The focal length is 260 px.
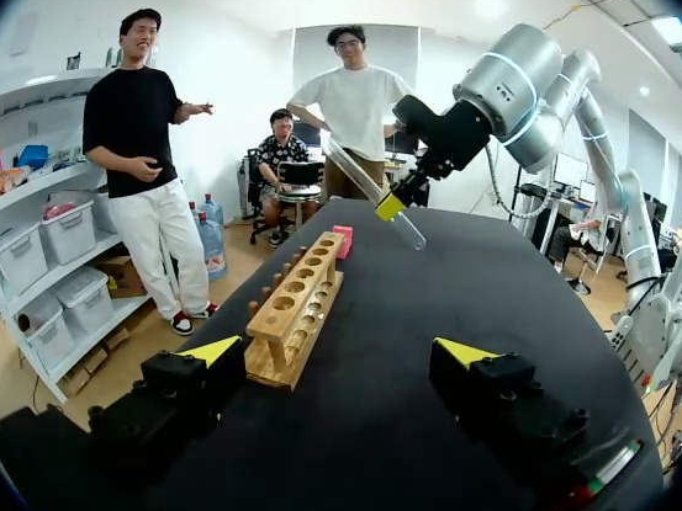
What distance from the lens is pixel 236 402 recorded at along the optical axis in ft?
0.729

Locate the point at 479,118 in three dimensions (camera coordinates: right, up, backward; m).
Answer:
(0.169, 0.165, -0.252)

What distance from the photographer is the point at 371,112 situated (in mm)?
1208

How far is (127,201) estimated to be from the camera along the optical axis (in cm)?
80.8

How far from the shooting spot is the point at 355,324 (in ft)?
1.157

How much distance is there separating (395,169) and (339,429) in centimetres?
252.1

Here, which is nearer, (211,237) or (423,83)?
(211,237)

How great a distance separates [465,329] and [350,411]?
213mm

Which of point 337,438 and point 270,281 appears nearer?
point 337,438

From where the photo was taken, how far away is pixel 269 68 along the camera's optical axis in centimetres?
241.4

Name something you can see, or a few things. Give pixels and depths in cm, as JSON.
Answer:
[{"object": "rack", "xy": [301, 303], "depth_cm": 25.4}, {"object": "tube", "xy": [368, 186], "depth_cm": 34.8}]

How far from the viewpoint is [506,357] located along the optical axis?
72mm

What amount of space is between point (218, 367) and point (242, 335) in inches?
9.97

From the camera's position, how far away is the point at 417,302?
0.405 metres

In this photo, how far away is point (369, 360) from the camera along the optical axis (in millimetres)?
293

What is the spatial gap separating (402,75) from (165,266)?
9.039 feet

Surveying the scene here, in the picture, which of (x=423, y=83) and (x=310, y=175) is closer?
(x=310, y=175)

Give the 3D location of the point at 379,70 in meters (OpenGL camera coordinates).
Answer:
(0.206, 0.969, -1.105)
